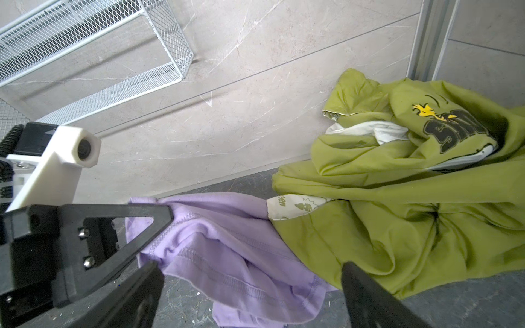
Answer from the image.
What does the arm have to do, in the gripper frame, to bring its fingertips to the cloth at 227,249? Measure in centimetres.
Left by 2.2 centimetres, down by 5.9 centimetres and forward by 6.1 centimetres.
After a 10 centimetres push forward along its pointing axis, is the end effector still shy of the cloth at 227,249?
No.
